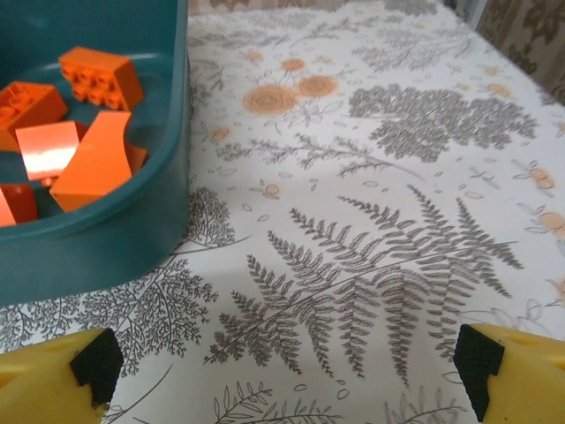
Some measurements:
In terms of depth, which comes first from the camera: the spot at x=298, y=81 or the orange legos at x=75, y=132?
The orange legos at x=75, y=132 is in front.
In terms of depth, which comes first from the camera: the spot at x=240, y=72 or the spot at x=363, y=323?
The spot at x=363, y=323 is in front.
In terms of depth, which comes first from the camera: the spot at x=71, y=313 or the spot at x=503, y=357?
The spot at x=503, y=357 is in front.
